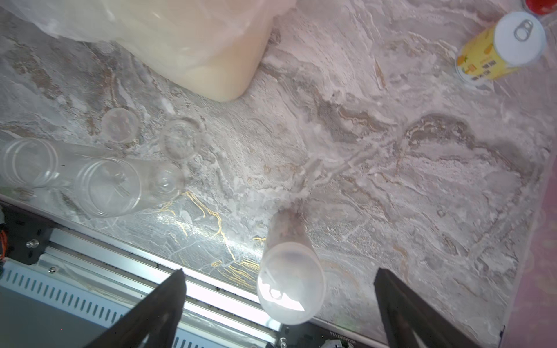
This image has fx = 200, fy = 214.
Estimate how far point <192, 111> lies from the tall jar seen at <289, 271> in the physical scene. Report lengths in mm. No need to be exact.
Measured point to point, the tall jar seen at <289, 271> and point <192, 111> are 296 millimetres apart.

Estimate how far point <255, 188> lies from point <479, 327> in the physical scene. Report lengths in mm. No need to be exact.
Measured point to point, point <479, 327> and point <255, 188> are 435 millimetres apart.

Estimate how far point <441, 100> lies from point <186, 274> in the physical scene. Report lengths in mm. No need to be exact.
Measured point to point, point <186, 274> and point <441, 100> are 520 millimetres apart.

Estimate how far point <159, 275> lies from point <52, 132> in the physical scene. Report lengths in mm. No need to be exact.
Measured point to point, point <52, 132> and point <159, 275> are 292 millimetres apart.

